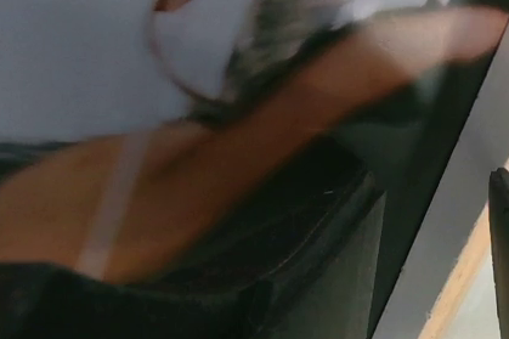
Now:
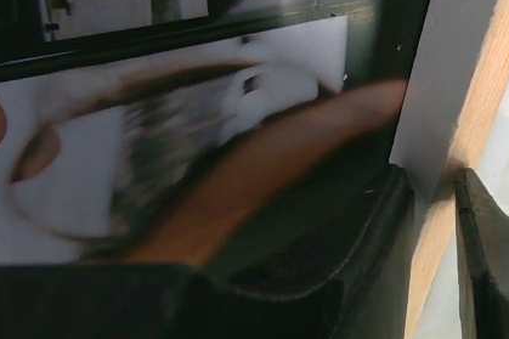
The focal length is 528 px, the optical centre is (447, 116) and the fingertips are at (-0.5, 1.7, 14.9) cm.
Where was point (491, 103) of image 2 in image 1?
out of view
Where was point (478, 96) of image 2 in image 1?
out of view
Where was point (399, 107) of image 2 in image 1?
[496, 42]
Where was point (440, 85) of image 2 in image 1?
out of view
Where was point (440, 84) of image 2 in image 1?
out of view
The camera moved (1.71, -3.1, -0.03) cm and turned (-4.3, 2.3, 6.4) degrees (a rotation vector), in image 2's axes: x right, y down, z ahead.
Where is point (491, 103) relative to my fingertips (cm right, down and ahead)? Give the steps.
Same point in image 1: out of view, so can't triangulate
Depth by eye: about 14.0 cm
Right of the camera = (x - centre x) * depth / focal length = (491 - 447) * 14.0 / 528 = 1.2 cm
Down from the camera = (y - centre y) * depth / focal length = (103 - 116) * 14.0 / 528 = -0.3 cm
From the fingertips = (right, down, depth) - fingertips = (1.2, -0.3, 14.0) - (-0.5, 1.7, 14.9) = (1.7, -2.0, -0.9) cm
Would closing now pinch that exact spot? no
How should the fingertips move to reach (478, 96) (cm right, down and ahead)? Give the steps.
Same point in image 1: out of view, so can't triangulate
Depth by eye: about 13.4 cm
Right of the camera = (x - centre x) * depth / focal length = (478 - 447) * 13.4 / 528 = 0.8 cm
Down from the camera = (y - centre y) * depth / focal length = (96 - 116) * 13.4 / 528 = -0.5 cm
From the fingertips = (right, down, depth) - fingertips = (0.8, -0.5, 13.4) - (-0.5, 1.7, 14.9) = (1.3, -2.2, -1.5) cm
Would closing now pinch that exact spot? no
